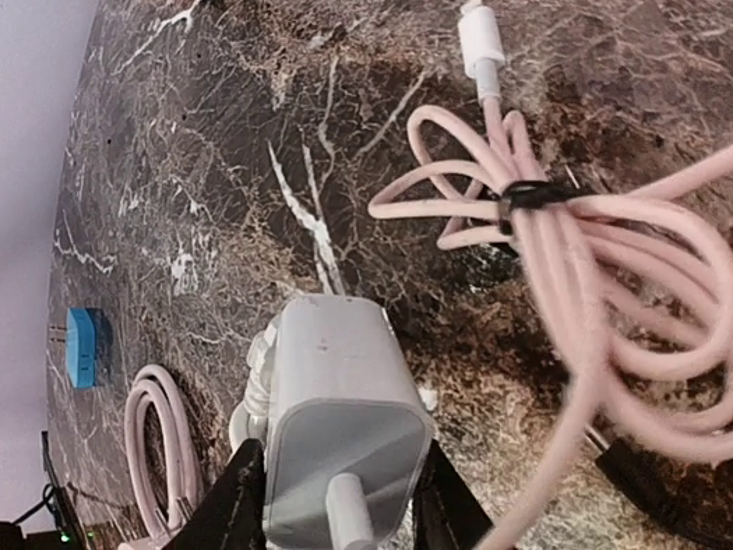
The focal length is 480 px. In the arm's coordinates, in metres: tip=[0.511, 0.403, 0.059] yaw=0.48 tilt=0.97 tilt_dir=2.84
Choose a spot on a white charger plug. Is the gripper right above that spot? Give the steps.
White charger plug: at (328, 404)
Going straight down, the gripper lands at: (338, 458)
Gap right in the picture ≈ 0.013 m (as if seen from straight overhead; perspective puts the point's pixel left of the landing spot)
Gap up in the picture ≈ 0.017 m
Picture right, in the arm's axes = (cos(yaw), sin(yaw)) = (cos(0.48), sin(0.48)) = (0.887, 0.462)
Picture up, in the arm's axes = (-sin(yaw), cos(yaw)) = (-0.462, 0.887)
Move = gap right * picture right + gap up * picture up = 0.013 * (0.887, 0.462) + 0.017 * (-0.462, 0.887) = (0.004, 0.021) m
Goal = tip + move = (0.511, 0.403) + (0.004, 0.021) = (0.515, 0.424) m
Length of the move = sqrt(0.004^2 + 0.021^2) = 0.021 m
Lined up (within 0.02 m)? 0.021 >= 0.02, so no
